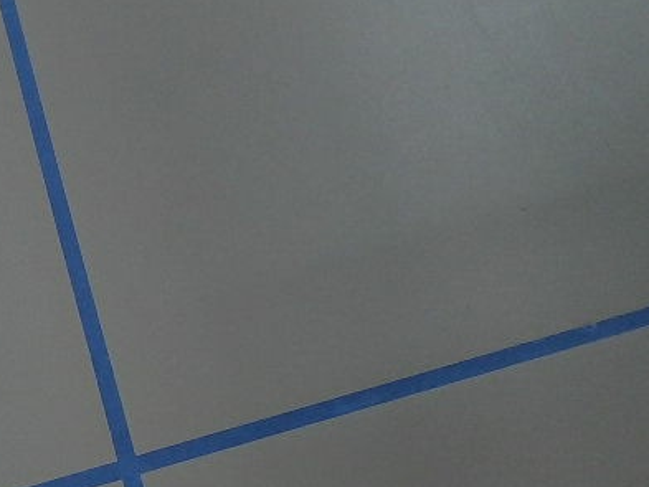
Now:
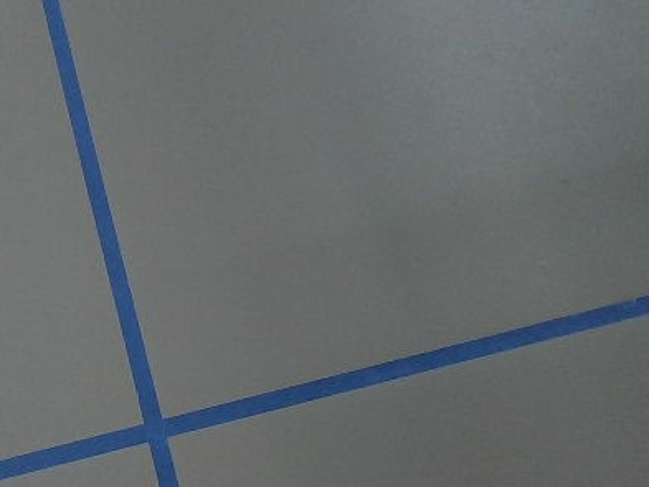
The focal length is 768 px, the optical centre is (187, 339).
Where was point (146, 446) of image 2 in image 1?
[119, 484]
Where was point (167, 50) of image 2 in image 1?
[133, 91]
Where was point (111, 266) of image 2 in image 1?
[82, 305]
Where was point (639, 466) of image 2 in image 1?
out of view
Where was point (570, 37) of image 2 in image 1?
[526, 67]
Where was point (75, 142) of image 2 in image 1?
[44, 184]
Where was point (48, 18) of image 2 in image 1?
[15, 63]
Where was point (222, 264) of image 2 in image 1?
[191, 300]
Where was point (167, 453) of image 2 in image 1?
out of view
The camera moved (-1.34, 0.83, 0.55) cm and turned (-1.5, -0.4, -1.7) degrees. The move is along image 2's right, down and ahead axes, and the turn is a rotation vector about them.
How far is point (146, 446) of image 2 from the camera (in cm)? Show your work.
Match in image 1: (119, 484)
Lens distortion: small
Without the rotation = (119, 484) rotated by (1.5, 0.4, 1.7) degrees = (121, 461)
Shift in x = 121 - 146 = -25 px
Pixels from centre = 121 - 187 = -66 px
Depth = (focal length * move right - pixels from centre * move ahead) / shift = (768 * (-1.34) - (-66) * 0.55) / (-25) = (-1029.12 - (-36.3)) / (-25) = -992.82 / (-25) = 39.7 cm
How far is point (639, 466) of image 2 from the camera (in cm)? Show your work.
Match in image 1: out of view, so can't triangulate
Depth by eye ≈ 39.4 cm
